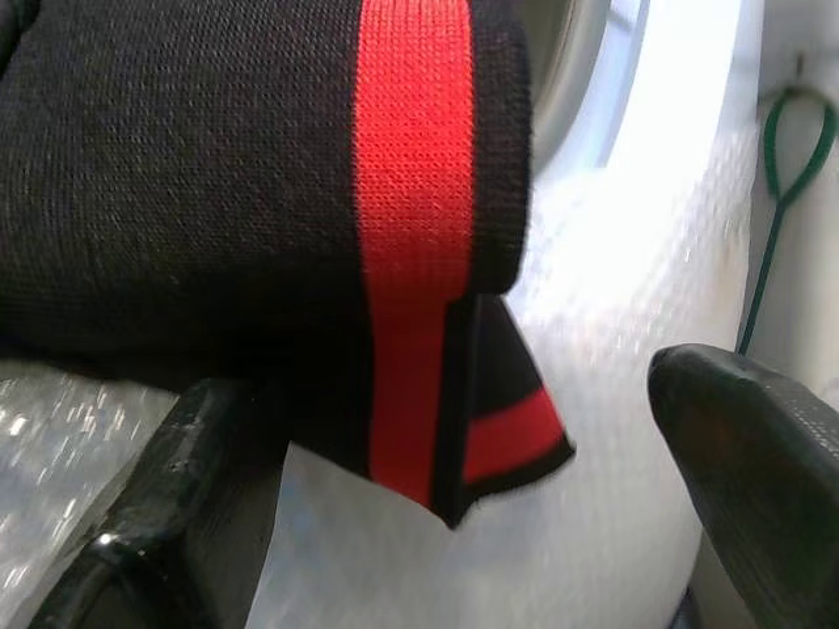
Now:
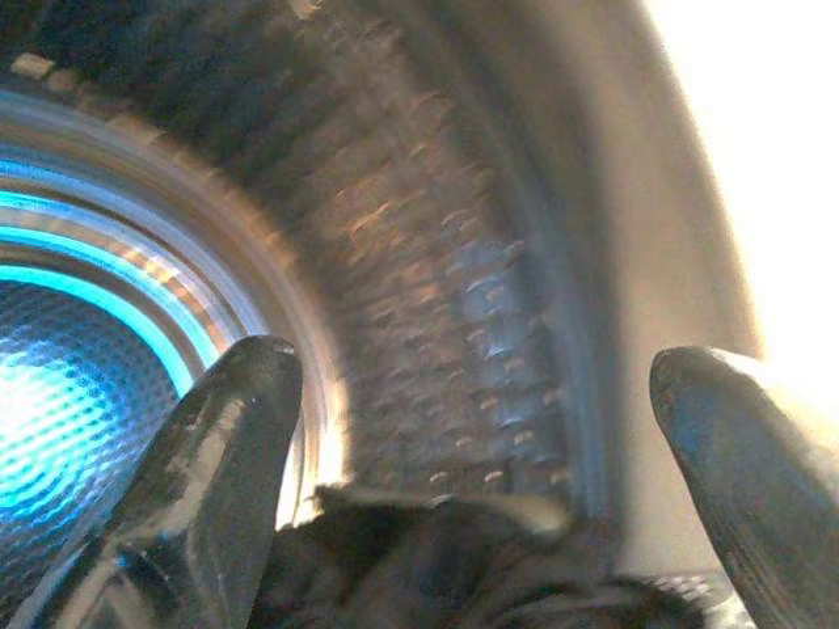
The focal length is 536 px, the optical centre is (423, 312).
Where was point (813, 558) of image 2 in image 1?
on the gripper
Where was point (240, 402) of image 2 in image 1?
on the gripper
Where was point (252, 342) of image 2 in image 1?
on the gripper
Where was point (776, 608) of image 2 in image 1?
on the gripper
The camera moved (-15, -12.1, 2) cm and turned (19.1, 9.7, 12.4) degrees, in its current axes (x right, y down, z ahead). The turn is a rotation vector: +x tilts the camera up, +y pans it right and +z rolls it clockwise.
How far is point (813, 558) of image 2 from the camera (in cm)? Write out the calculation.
Match in image 1: it moves with the camera, so can't triangulate
Estimated depth ≈ 6.2 cm
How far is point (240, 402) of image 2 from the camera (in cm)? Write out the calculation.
Match in image 1: it moves with the camera, so can't triangulate
Estimated depth ≈ 7.2 cm
